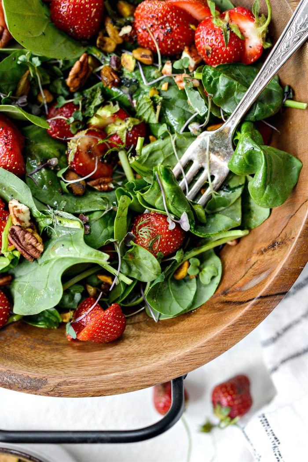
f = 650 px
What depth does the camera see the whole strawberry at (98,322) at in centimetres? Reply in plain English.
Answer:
By my estimate, the whole strawberry at (98,322) is 35.8cm from the camera.
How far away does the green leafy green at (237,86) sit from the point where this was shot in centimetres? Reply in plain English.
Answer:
The range from the camera to the green leafy green at (237,86) is 35.5cm.
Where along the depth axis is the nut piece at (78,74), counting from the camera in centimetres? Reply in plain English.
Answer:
Seen from the camera, the nut piece at (78,74) lies at a depth of 38.6cm.
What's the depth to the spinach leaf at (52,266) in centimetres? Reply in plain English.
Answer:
Along the camera's viewing axis, the spinach leaf at (52,266) is 35.7cm out.
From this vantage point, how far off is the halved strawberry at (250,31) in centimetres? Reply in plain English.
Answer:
The halved strawberry at (250,31) has a depth from the camera of 35.9cm.
